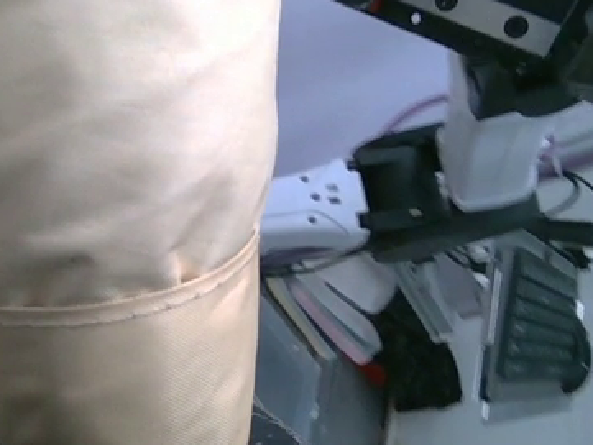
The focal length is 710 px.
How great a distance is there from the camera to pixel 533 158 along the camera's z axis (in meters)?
0.468

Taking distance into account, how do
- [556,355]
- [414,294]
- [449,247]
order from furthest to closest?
1. [414,294]
2. [556,355]
3. [449,247]

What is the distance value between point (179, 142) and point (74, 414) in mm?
31

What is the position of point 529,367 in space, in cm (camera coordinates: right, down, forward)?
(23.6, 15.0, 77.6)

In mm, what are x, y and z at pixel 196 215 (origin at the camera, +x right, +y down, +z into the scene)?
(-10, -1, 71)

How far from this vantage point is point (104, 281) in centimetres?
6.8

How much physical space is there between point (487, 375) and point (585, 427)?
226.2 centimetres

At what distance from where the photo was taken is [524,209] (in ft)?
1.725

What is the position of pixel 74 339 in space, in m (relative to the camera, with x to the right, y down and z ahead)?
(-0.022, 0.012, 0.068)

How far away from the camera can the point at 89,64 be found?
0.063 meters

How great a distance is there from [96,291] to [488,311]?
65.5cm

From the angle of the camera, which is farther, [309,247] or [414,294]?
[414,294]

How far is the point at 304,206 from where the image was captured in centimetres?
54.4

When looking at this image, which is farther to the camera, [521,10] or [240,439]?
[521,10]

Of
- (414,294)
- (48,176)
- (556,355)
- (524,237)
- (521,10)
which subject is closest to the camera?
(48,176)

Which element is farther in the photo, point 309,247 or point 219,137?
point 309,247

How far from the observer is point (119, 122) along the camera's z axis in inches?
2.57

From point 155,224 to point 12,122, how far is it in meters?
0.017

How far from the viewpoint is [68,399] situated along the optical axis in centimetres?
7.0

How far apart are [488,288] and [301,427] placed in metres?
0.400

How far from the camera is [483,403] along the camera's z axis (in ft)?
2.234

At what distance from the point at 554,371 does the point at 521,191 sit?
0.451 m

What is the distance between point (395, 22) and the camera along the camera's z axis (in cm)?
21.4
